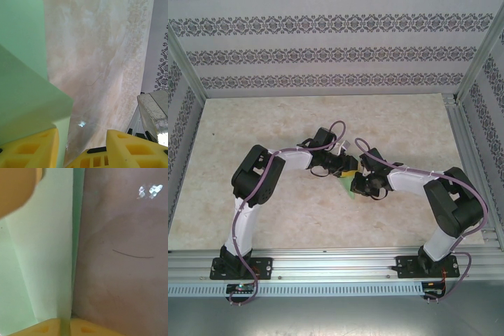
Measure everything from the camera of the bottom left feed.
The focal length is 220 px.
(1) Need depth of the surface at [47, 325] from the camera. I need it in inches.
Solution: 3.2 in
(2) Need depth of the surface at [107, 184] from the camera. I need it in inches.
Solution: 2.9 in
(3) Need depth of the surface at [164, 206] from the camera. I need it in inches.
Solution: 2.7 in
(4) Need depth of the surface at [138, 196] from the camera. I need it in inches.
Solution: 2.8 in
